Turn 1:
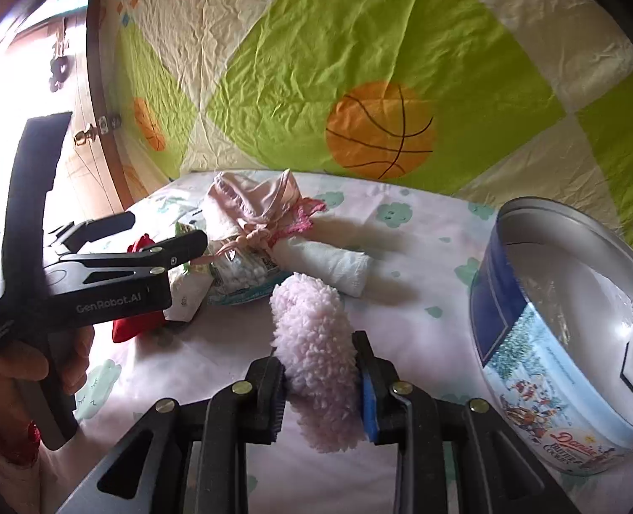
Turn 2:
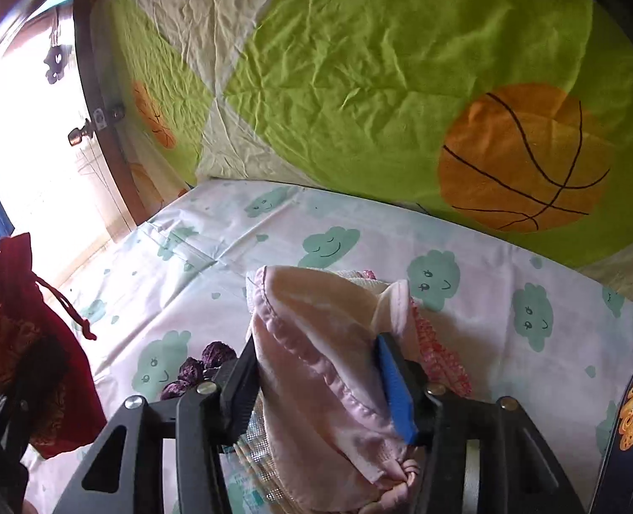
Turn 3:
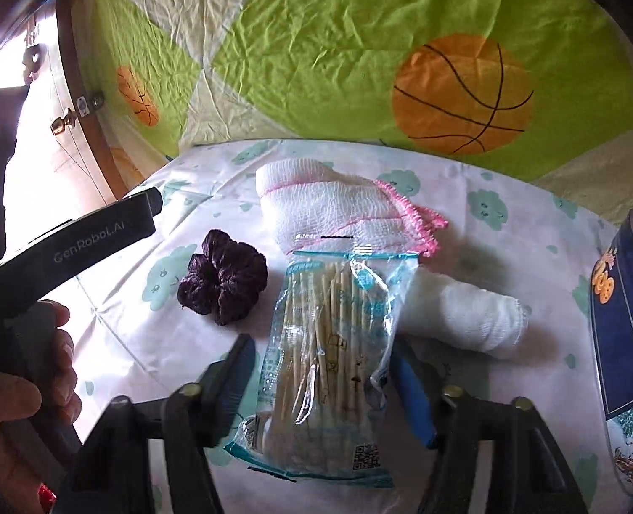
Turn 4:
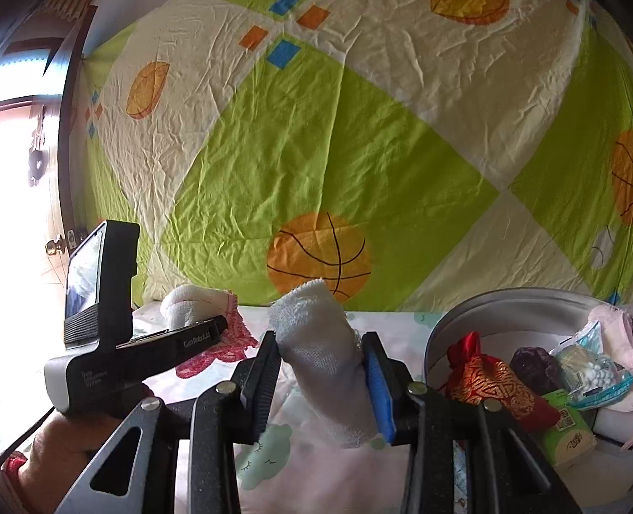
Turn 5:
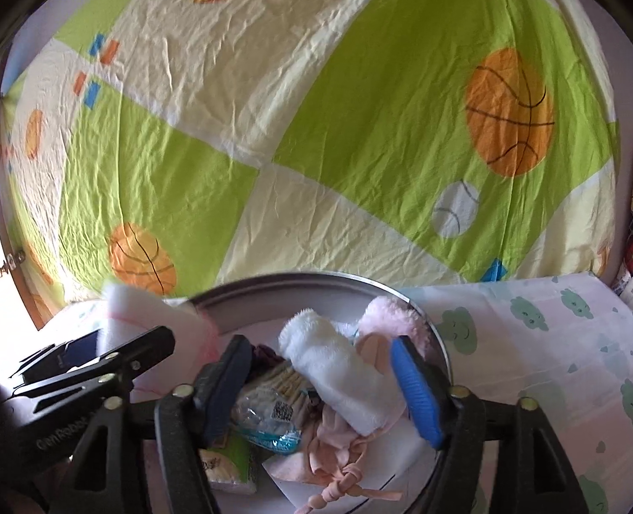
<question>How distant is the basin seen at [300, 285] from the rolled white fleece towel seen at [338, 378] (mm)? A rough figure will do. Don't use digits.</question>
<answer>One hundred fifty-one millimetres.</answer>
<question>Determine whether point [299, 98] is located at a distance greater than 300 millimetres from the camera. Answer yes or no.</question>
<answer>No.</answer>
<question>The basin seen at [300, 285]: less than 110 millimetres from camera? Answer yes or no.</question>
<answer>No.</answer>
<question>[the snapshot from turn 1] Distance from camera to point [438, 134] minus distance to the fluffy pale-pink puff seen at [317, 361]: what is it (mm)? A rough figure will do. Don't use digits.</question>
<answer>One hundred eighty-four millimetres.</answer>
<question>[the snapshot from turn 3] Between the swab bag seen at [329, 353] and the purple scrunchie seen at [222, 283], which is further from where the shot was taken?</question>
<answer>The purple scrunchie.</answer>
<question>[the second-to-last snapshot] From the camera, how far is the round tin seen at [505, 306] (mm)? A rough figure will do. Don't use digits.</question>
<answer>Two hundred thirty-three millimetres.</answer>
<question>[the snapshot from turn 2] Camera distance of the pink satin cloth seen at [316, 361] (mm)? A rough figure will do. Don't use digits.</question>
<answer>Ninety-five millimetres.</answer>
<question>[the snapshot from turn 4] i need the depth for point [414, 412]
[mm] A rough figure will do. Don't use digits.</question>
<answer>Sixty-two millimetres.</answer>
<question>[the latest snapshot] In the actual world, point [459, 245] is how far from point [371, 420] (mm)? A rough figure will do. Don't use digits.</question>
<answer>Two hundred forty-eight millimetres.</answer>
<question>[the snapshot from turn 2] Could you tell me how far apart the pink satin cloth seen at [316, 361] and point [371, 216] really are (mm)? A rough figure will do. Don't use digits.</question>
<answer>One hundred ninety millimetres.</answer>
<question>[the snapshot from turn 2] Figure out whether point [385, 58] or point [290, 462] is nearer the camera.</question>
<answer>Point [290, 462].</answer>
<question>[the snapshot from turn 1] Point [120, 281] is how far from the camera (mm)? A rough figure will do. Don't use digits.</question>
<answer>Ninety-one millimetres.</answer>
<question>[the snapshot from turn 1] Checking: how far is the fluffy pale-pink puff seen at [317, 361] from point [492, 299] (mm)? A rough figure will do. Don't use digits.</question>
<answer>One hundred twenty-two millimetres.</answer>
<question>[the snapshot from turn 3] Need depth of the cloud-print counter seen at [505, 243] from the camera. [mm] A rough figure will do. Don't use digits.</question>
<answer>One hundred sixty-eight millimetres.</answer>
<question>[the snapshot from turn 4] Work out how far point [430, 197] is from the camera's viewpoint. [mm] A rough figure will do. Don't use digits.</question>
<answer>Two hundred seventy-seven millimetres.</answer>
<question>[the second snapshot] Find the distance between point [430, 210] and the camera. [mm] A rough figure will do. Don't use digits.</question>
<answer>Two hundred thirty millimetres.</answer>
